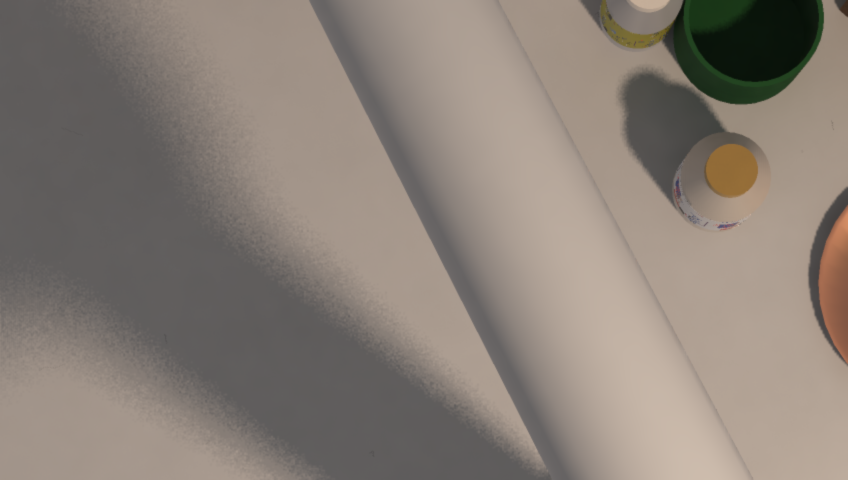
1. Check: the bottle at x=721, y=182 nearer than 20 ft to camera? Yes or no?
yes
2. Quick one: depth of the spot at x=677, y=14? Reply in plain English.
It's about 6.7 ft away.
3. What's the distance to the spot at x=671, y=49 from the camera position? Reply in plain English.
7.0 ft, roughly.
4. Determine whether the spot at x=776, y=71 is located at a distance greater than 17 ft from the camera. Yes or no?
no
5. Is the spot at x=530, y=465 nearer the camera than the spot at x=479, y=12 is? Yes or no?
no
